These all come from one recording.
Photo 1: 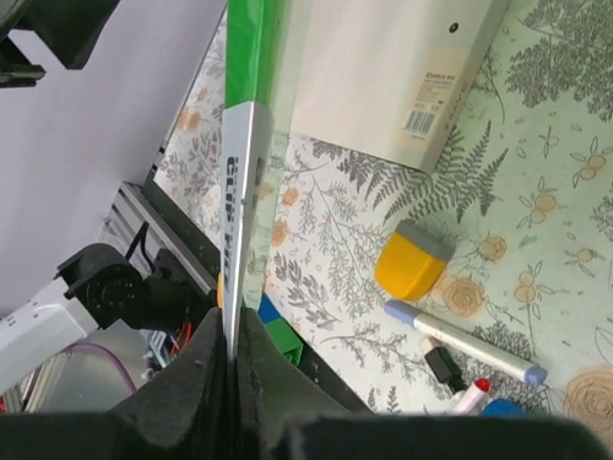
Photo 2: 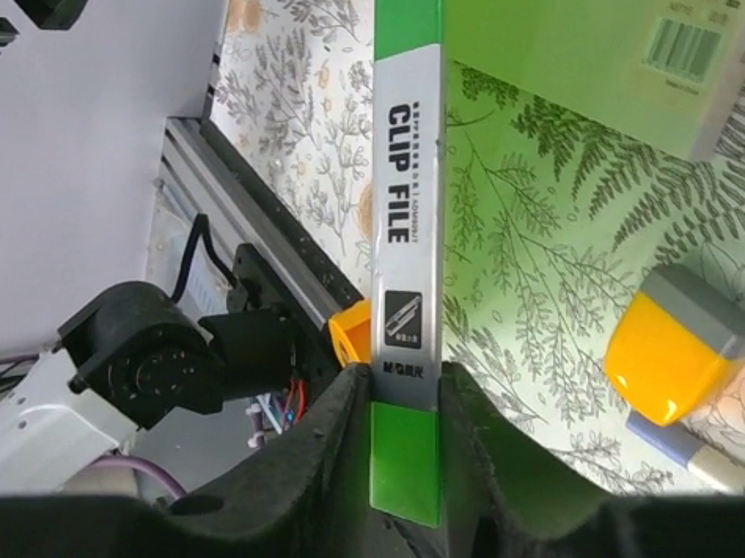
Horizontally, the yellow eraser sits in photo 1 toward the right.
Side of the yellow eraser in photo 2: right.
